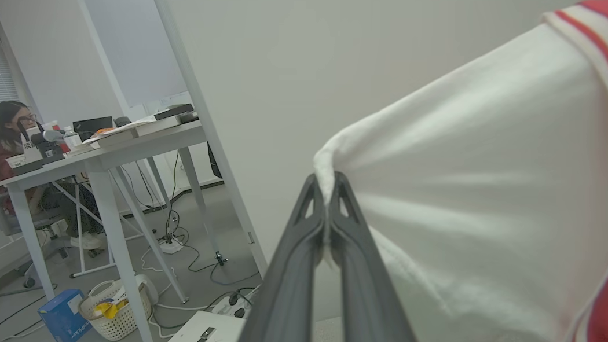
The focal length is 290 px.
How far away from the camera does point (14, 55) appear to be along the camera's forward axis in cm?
239.1

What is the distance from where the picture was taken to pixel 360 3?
494mm

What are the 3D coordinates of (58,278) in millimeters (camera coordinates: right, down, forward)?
(-1553, 679, 1801)

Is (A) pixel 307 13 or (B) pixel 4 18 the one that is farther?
(B) pixel 4 18

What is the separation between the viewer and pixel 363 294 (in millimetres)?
64

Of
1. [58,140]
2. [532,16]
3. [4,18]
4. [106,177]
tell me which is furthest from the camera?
[4,18]

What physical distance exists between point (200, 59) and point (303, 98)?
22.3 cm

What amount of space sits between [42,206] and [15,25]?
5.659 ft

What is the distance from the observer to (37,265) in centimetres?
120.1

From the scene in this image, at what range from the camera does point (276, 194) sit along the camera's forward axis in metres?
0.64

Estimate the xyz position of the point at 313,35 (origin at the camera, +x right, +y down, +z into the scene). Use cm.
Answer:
(1.8, -25.5, 52.2)

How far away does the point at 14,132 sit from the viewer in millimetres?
1770

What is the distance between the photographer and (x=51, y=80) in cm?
241.8

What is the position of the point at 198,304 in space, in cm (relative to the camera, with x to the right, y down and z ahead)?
(-43.1, 54.7, 118.6)

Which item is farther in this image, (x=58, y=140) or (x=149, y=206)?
(x=149, y=206)

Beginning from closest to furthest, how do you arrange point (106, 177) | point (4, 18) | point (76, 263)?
point (106, 177) → point (76, 263) → point (4, 18)

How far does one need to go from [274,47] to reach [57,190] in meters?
2.00

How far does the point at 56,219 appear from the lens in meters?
1.86

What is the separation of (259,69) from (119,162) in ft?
1.78

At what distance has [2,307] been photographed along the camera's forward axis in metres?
1.62

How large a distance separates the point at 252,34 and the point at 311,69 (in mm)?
132

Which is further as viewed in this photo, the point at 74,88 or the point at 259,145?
the point at 74,88

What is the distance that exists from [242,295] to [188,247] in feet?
2.53
